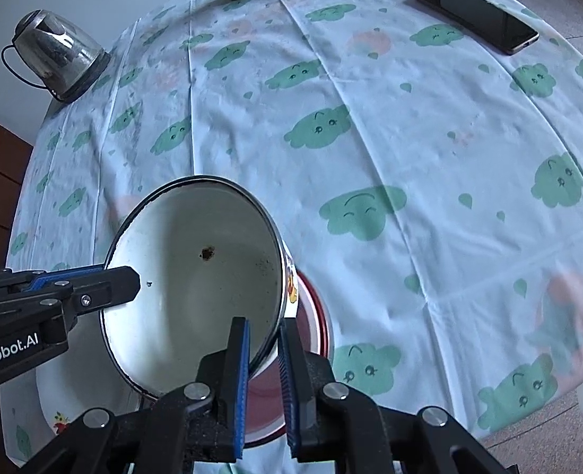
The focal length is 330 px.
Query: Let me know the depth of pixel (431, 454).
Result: Somewhere near 55 millimeters.
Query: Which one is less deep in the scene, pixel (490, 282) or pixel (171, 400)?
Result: It looks like pixel (171, 400) is nearer.
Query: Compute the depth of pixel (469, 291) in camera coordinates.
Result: It's 203 millimeters away.
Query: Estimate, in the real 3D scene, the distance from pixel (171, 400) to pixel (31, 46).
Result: approx 809 millimeters
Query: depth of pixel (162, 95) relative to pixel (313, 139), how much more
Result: Just about 130 millimeters.
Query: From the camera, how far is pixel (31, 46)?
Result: Depth: 455 millimeters.
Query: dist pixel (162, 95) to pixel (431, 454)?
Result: Close to 504 millimeters.
